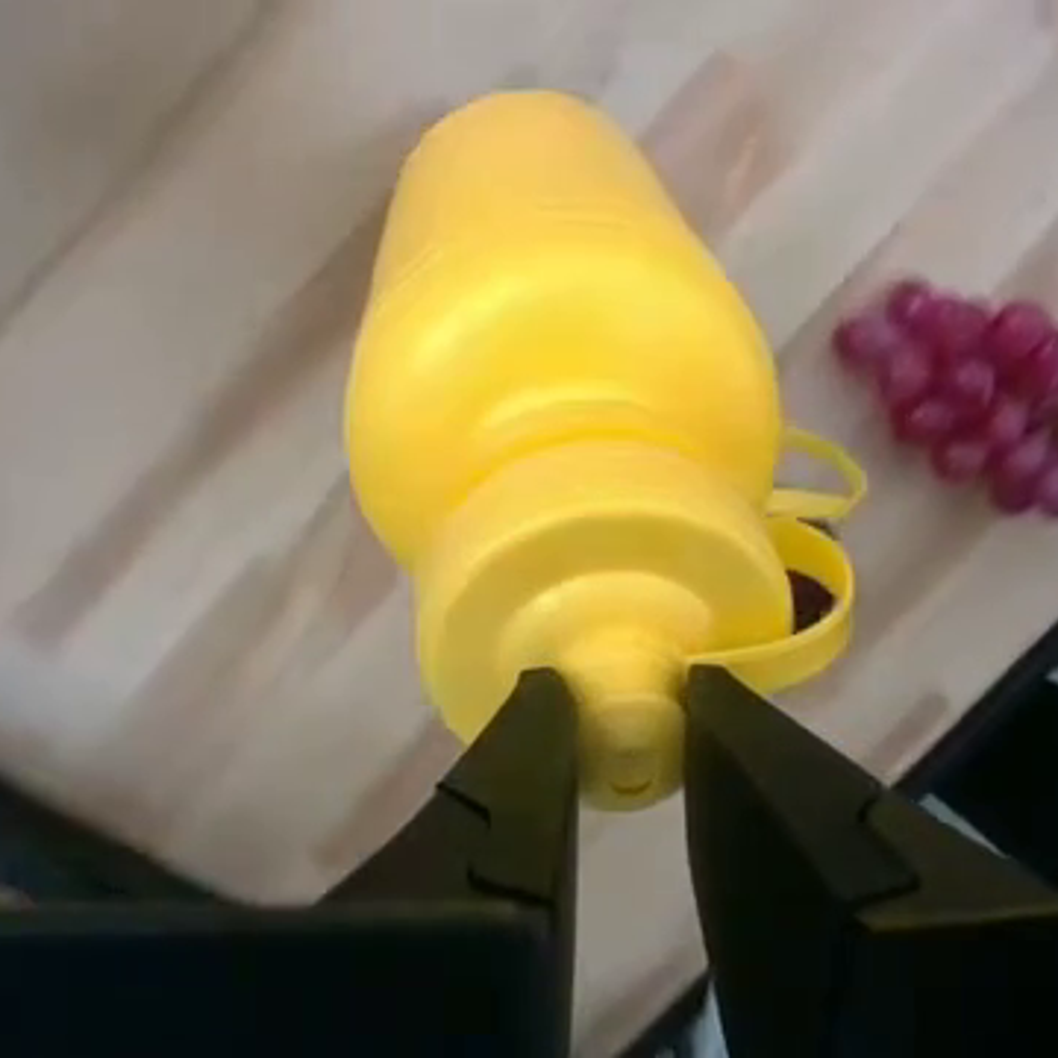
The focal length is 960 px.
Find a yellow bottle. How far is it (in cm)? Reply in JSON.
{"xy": [553, 412], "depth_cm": 12.9}
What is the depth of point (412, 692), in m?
0.343
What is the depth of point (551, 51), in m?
0.280
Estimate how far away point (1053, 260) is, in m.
0.346
